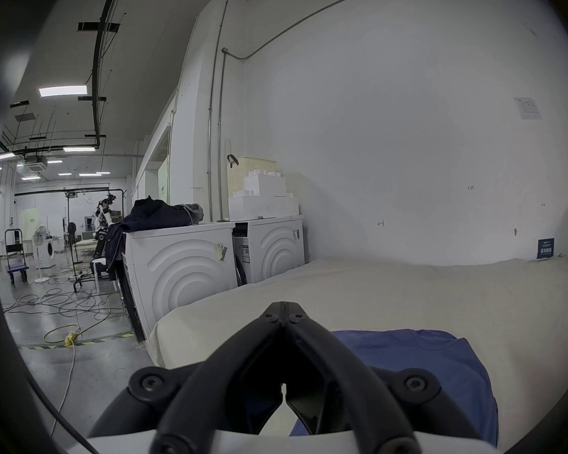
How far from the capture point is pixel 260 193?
4.153 feet

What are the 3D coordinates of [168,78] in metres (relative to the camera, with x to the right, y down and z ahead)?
(-2.603, -3.296, 2.927)

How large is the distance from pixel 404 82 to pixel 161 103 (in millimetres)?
5452

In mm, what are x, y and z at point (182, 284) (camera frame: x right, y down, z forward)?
(-472, 271, 790)

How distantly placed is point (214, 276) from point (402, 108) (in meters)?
1.604

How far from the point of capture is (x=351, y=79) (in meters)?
1.197

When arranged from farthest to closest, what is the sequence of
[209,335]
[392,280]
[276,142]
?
[276,142], [392,280], [209,335]

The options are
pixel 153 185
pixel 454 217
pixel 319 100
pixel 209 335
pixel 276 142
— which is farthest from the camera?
pixel 153 185

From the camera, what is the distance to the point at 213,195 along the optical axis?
6.255 feet

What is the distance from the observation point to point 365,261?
121.0 centimetres

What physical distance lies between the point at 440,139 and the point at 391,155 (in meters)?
0.379

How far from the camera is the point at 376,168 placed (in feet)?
3.995

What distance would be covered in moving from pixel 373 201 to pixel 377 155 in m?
0.338

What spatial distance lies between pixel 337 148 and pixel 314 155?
0.730 ft

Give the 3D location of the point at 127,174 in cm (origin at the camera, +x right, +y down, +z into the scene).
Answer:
(-544.3, -175.6, 506.2)

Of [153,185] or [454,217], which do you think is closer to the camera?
[454,217]

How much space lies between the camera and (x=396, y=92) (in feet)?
3.272

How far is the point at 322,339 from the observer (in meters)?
0.072

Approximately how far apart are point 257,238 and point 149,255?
0.640 m

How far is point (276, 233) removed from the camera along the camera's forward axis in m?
1.303

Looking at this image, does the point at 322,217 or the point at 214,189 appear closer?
the point at 322,217

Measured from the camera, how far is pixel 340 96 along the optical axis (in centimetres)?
129.5

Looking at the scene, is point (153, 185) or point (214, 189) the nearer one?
point (214, 189)
